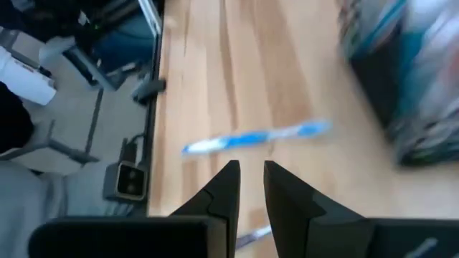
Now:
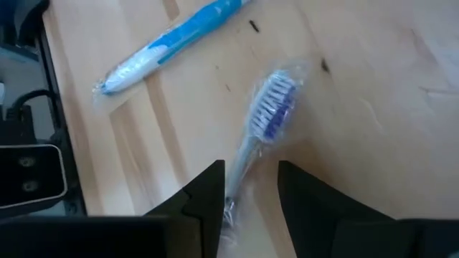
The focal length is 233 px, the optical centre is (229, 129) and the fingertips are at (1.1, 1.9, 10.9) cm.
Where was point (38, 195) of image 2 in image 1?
[133, 193]
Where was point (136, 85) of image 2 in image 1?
[204, 154]
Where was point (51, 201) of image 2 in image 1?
[136, 200]
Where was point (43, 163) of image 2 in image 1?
[137, 177]
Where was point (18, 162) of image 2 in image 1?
[129, 173]
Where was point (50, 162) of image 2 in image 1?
[140, 177]
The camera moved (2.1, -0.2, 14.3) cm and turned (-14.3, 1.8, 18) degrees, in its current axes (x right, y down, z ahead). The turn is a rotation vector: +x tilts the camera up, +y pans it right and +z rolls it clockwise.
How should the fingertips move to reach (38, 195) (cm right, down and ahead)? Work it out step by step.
In image 1: (133, 193)
Lens distortion: small
With the camera's turn undone = (133, 193) rotated by (14.3, -1.8, -18) degrees = (144, 161)
Disparity in x = 144 - 38 = 106 px
Pixels from centre = 144 - 229 = -85 px
Depth = (focal length · move right - pixels from centre · move ahead) / disparity = (233 · 2.1 - (-85) · 14.3) / 106 = (489.3 - (-1215.5)) / 106 = 1704.8 / 106 = 16.1 cm
Right of the camera ≈ -13.4 cm
Down from the camera ≈ 4.6 cm
From the fingertips = (right, down, depth) - fingertips = (-13.4, 4.6, 16.1) - (1.1, 1.9, 10.9) = (-14.5, 2.7, 5.2) cm
Between the fingers? no
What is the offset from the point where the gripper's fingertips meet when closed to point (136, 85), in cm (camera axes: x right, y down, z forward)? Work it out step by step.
In image 1: (204, 154)
Lens distortion: small
With the camera's turn undone = (204, 154) rotated by (14.3, -1.8, -18) degrees = (197, 104)
Disparity in x = 197 - 136 = 61 px
Pixels from centre = 197 - 229 = -32 px
Depth = (focal length · move right - pixels from centre · move ahead) / disparity = (233 · 2.1 - (-32) · 14.3) / 61 = (489.3 - (-457.6)) / 61 = 946.9 / 61 = 15.5 cm
Right of the camera = (x - centre x) · depth / focal length = (136 - 229) · 15.5 / 233 = -6.2 cm
Down from the camera = (y - centre y) · depth / focal length = (85 - 129) · 15.5 / 233 = -2.9 cm
From the fingertips = (right, down, depth) - fingertips = (-6.2, -2.9, 15.5) - (1.1, 1.9, 10.9) = (-7.3, -4.8, 4.6) cm
Between the fingers? no
